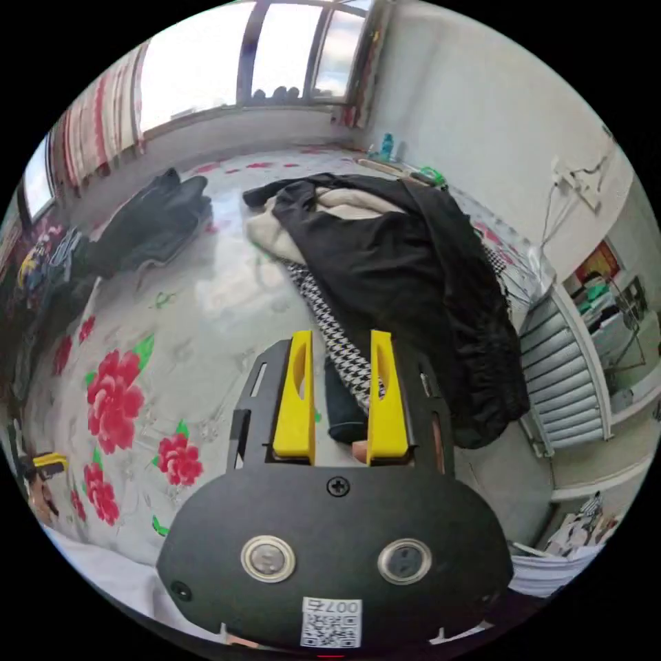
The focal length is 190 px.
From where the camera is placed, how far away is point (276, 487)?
1.70 inches

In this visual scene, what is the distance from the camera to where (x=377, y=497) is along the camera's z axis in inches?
1.60

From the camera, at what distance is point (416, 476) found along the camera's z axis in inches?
1.74

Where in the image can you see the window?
(241, 55)

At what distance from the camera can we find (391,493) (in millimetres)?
41

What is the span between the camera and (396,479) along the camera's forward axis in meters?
0.044

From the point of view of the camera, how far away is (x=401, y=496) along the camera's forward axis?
0.132ft

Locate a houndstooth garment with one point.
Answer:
[330,317]

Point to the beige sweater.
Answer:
(344,203)

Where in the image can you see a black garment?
(413, 275)

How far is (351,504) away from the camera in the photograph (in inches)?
1.56
